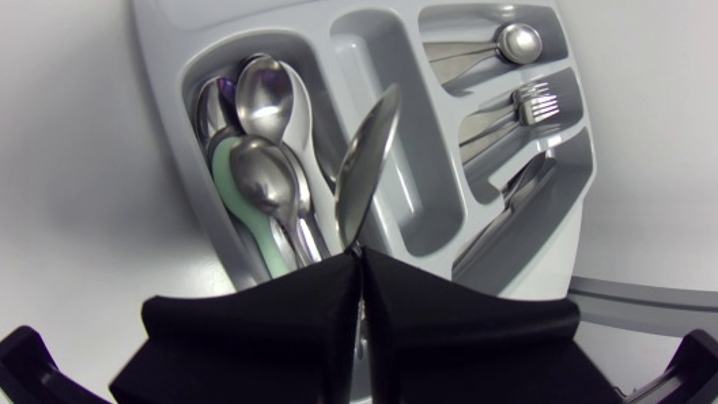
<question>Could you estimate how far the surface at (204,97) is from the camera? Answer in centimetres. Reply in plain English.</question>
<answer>Along the camera's viewing axis, the surface at (204,97) is 11.4cm out.</answer>
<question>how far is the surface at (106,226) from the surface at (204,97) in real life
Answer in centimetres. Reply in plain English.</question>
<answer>The segment joining the surface at (204,97) and the surface at (106,226) has a length of 7.6cm.</answer>
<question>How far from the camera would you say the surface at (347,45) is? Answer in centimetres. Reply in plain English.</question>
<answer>Along the camera's viewing axis, the surface at (347,45) is 14.7cm out.</answer>
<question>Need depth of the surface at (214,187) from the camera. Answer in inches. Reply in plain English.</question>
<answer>Along the camera's viewing axis, the surface at (214,187) is 4.3in out.</answer>
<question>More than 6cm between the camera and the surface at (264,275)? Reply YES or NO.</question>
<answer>YES.</answer>
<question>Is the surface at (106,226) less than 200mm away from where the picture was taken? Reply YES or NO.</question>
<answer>YES.</answer>
